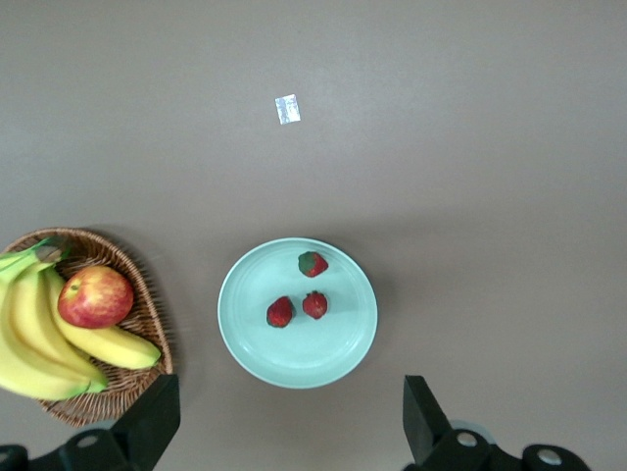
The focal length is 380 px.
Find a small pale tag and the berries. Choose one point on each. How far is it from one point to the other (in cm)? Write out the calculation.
Small pale tag: at (287, 109), depth ≈ 44.3 cm
Berries: at (281, 312), depth ≈ 46.5 cm
Offset across the image ≈ 24.1 cm
Depth offset = 46.5 - 44.3 = 2.2 cm
Straight-line distance = √(offset across the image² + depth offset²) = √(24.1² + 2.2²) = 24.2 cm
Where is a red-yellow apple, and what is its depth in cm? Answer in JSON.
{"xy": [96, 296], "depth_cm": 42.5}
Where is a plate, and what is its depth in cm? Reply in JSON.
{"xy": [294, 358], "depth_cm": 50.3}
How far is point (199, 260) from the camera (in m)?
0.486
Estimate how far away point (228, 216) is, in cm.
47.2
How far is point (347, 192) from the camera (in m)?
0.461
